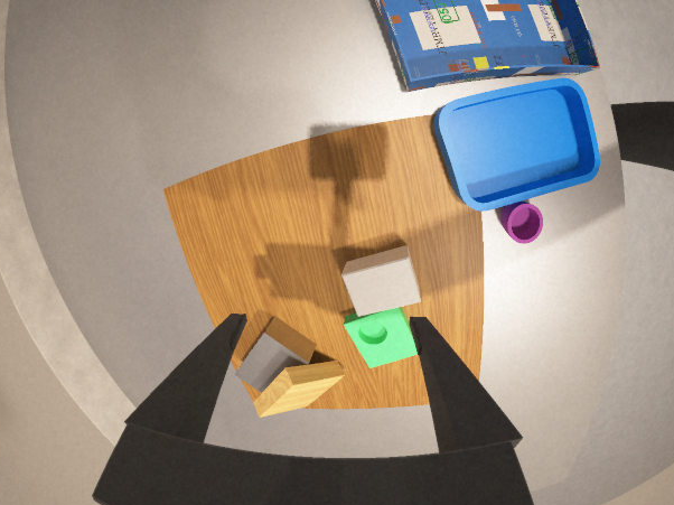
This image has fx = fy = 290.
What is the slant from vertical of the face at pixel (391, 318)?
about 90°
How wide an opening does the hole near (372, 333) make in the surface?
about 3.0 cm
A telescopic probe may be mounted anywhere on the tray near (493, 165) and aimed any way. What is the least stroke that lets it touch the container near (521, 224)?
about 0.5 cm
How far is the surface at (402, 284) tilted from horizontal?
about 0°
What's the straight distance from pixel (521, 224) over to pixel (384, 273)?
about 13.7 cm
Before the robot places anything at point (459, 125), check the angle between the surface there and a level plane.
about 0°
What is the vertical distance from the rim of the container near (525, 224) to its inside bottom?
about 1.7 cm
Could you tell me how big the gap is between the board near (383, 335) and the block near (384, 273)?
about 0.7 cm
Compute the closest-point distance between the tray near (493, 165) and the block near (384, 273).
about 6.4 cm
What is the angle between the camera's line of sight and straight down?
about 23°
